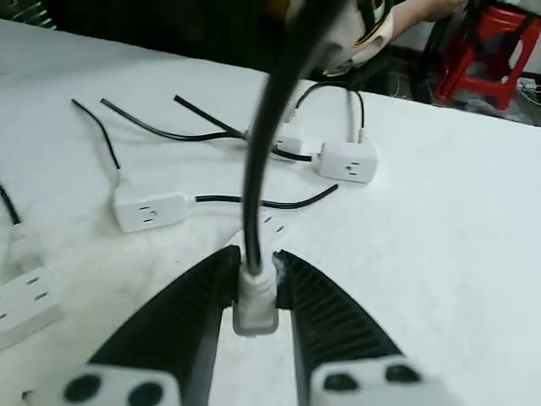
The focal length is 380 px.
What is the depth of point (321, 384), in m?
0.074
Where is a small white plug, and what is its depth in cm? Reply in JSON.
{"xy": [344, 161], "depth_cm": 32.8}
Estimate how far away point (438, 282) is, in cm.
28.2
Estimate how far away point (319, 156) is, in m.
0.332
